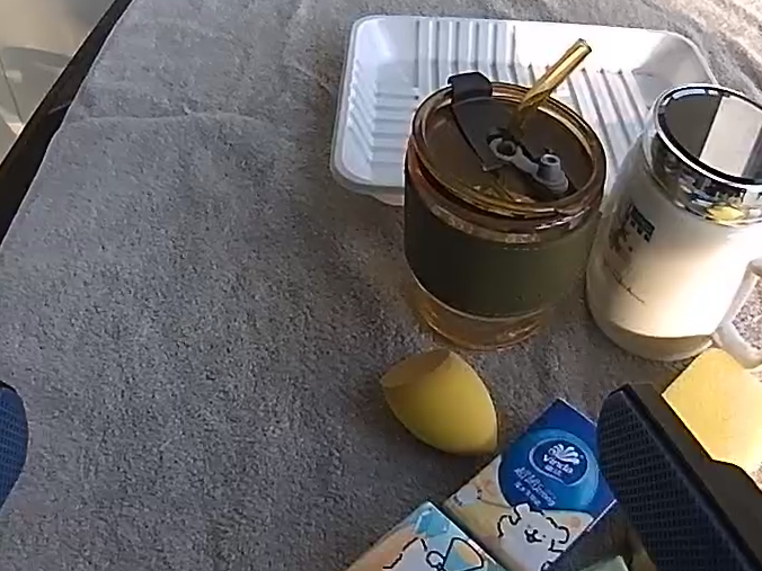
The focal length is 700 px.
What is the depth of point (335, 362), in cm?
33.9
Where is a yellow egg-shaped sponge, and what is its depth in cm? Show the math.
Location: (435, 393)
Opposite edges: (411, 432), (480, 381)
Size in pixels = √((480 − 411)² + (432 − 381)²) = 86 px
Physical size ≈ 3.7 cm
Distance = focal length × physical size ÷ size in pixels = 700 × 3.7 ÷ 86 = 30.1 cm
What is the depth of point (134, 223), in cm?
41.8
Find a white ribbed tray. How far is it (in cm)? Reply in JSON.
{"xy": [398, 58], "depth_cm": 52.5}
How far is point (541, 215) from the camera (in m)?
0.264
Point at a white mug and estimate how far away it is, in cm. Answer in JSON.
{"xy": [692, 215], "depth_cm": 26.4}
